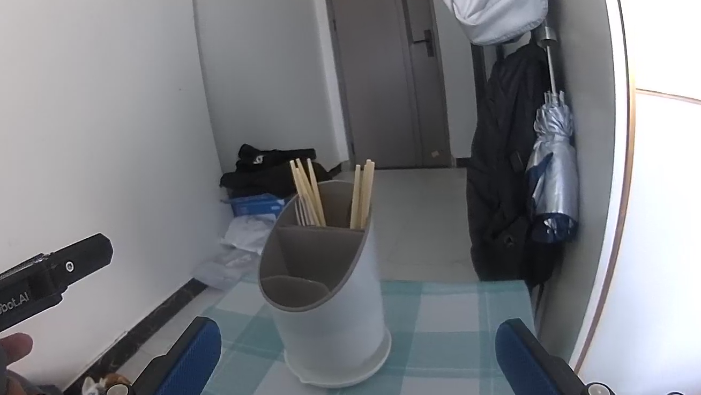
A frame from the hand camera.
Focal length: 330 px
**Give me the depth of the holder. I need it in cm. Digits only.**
25.2

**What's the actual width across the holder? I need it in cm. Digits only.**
10.5

